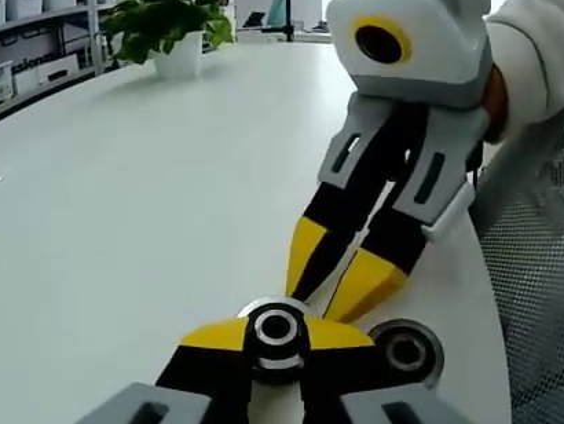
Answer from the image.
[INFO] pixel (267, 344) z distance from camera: 11.9 cm
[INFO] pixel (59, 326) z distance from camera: 13.7 cm
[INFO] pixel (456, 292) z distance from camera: 16.0 cm
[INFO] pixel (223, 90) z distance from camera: 56.4 cm
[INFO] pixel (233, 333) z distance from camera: 10.0 cm
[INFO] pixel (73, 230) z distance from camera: 21.2 cm
